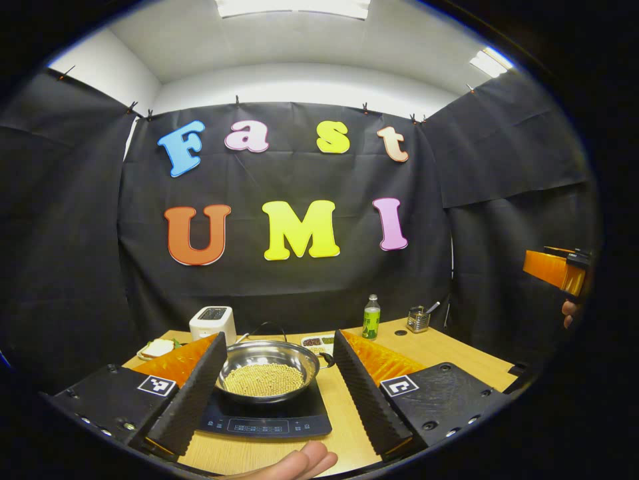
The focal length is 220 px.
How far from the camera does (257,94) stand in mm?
995

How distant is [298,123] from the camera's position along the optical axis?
101.9 centimetres

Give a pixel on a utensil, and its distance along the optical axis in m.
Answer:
(419, 319), 0.721 m

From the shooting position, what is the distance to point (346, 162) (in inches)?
41.66

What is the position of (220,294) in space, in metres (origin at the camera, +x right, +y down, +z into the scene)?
(-0.431, 0.275, 0.840)

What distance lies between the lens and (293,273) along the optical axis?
3.076 ft

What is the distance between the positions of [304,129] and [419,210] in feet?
2.59

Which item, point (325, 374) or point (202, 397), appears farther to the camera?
point (325, 374)

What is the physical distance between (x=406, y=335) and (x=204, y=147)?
1.37m

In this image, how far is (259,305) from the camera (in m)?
0.88

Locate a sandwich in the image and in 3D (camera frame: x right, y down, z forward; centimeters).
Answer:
(158,347), at (-50.8, 40.5, 45.7)

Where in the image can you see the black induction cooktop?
(261, 419)

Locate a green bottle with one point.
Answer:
[371, 317]

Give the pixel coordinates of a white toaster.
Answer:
[212,324]

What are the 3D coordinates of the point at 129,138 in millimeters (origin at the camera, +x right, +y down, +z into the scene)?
(-1056, -697, 713)

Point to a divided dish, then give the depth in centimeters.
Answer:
[317,343], 69.3 centimeters

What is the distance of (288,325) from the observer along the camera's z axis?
35.17 inches

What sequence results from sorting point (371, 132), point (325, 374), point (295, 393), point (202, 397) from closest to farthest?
point (202, 397), point (295, 393), point (325, 374), point (371, 132)

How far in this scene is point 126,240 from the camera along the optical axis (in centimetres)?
70.5

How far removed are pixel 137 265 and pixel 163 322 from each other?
1.103ft

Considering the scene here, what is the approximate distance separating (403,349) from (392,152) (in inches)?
43.08

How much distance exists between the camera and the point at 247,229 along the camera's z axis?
2.985 feet

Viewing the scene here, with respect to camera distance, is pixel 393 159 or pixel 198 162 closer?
pixel 198 162
